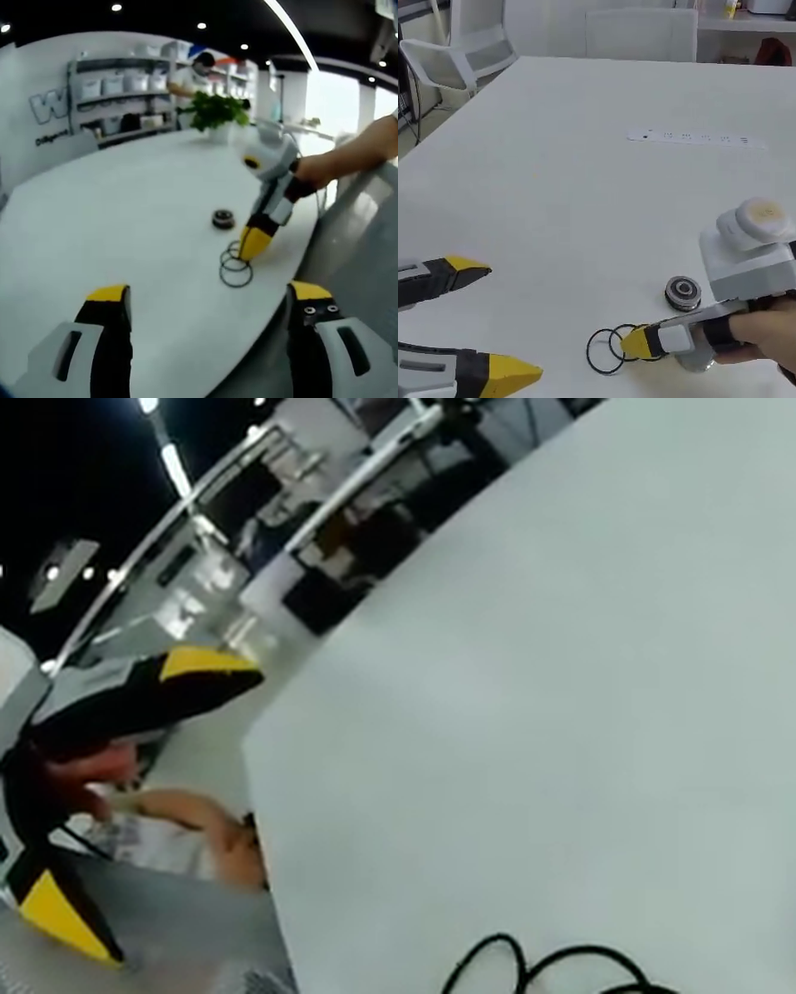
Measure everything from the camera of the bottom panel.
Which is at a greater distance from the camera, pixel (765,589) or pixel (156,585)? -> Pixel (156,585).
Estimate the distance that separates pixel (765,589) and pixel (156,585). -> 564.9 cm.
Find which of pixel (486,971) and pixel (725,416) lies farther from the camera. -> Pixel (725,416).
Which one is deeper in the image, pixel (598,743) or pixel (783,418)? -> Pixel (783,418).
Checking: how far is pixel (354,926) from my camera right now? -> 19.4 cm.
